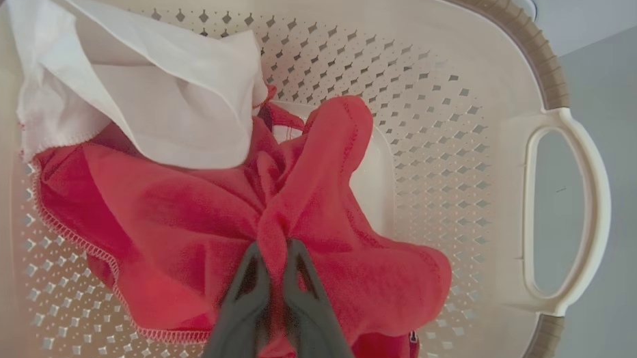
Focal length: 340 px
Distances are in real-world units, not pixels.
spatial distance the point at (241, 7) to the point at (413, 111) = 12.6 cm.
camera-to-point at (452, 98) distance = 20.8 cm.
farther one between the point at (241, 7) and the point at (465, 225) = The point at (465, 225).
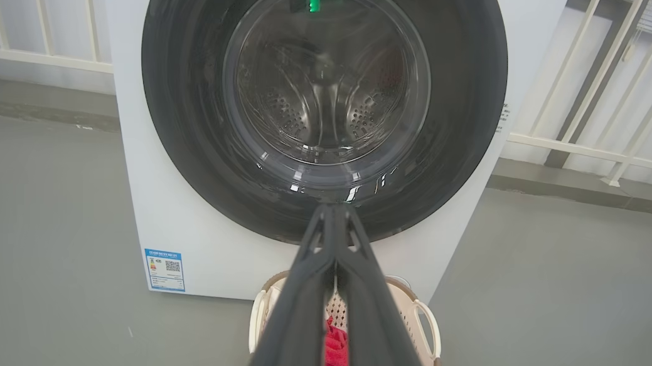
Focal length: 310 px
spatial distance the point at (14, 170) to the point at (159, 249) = 73.0 cm.
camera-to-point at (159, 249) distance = 56.6 cm.
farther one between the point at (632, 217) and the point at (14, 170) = The point at (632, 217).
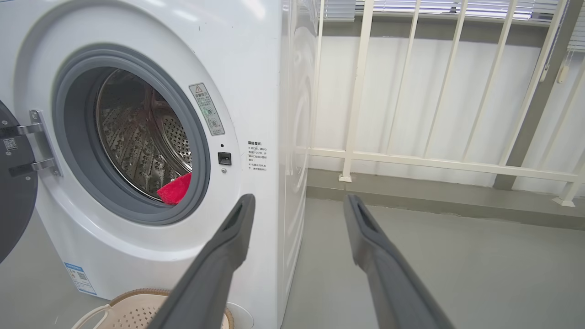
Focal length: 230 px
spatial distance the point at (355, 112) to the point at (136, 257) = 96.2 cm.
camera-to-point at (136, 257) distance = 47.9 cm.
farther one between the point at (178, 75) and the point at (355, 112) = The point at (355, 112).
